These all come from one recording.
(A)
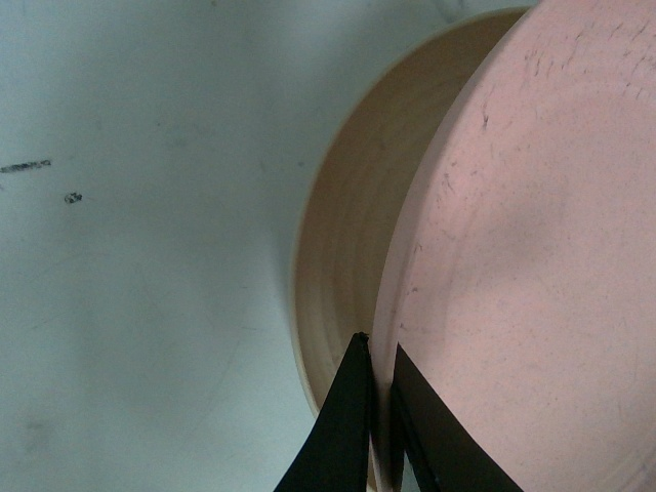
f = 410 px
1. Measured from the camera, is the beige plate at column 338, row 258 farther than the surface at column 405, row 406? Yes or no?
Yes.
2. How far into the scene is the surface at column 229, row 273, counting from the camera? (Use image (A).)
164mm.
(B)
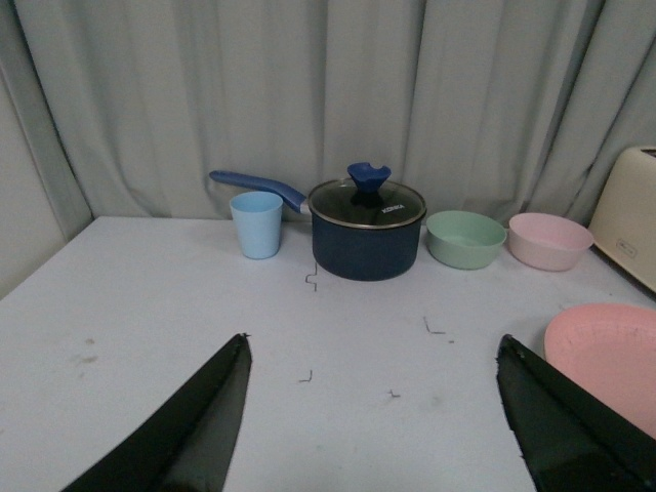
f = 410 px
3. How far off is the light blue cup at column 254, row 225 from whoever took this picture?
579mm.
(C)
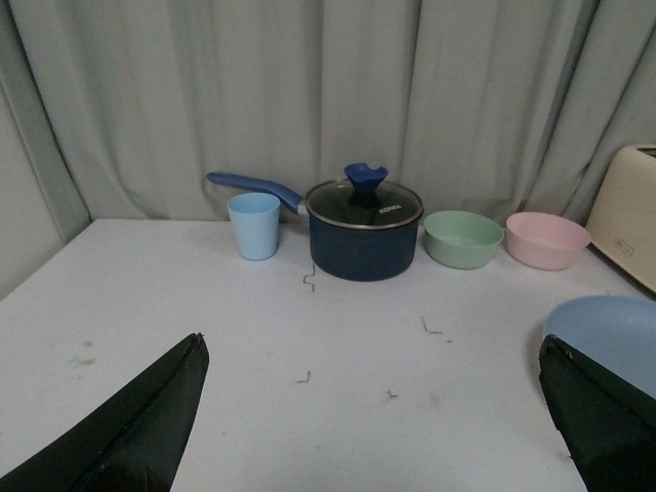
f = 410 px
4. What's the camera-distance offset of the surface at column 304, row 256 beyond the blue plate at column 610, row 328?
165mm.
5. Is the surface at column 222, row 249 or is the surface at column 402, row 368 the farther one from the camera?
The surface at column 222, row 249.
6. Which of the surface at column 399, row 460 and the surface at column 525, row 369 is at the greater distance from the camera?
The surface at column 525, row 369.
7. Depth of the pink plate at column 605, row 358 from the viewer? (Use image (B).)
443mm.
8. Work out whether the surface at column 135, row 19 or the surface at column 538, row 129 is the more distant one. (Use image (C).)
The surface at column 538, row 129.
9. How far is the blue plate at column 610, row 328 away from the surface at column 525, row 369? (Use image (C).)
129mm.
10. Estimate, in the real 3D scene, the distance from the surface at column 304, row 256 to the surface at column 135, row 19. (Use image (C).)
392mm.
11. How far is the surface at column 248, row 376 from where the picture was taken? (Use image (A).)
166mm.
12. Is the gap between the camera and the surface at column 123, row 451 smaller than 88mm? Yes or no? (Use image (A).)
No.
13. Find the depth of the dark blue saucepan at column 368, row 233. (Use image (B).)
527mm.
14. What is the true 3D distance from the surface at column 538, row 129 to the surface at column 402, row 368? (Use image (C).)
414mm.
